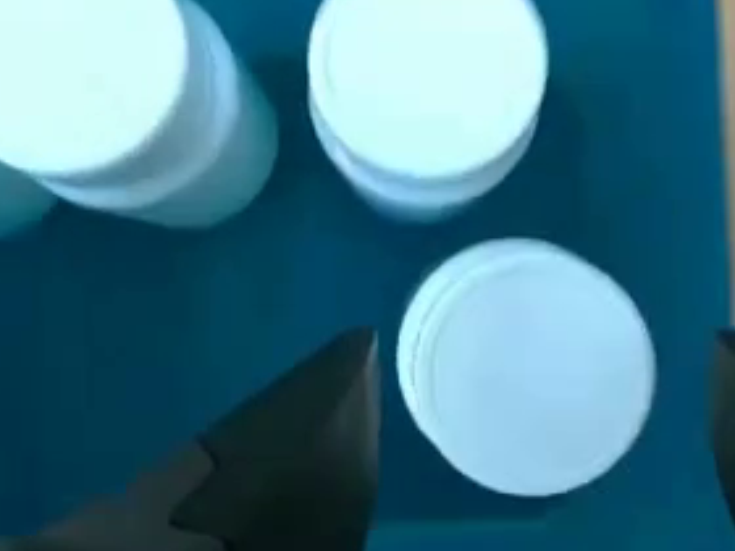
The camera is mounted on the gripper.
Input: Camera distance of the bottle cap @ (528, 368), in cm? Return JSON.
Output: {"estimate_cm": 12.4}
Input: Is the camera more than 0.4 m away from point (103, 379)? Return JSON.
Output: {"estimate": false}
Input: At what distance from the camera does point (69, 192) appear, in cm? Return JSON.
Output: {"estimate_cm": 13.8}
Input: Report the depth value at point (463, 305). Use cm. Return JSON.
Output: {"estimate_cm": 12.5}
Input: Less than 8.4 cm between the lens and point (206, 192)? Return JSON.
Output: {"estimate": false}
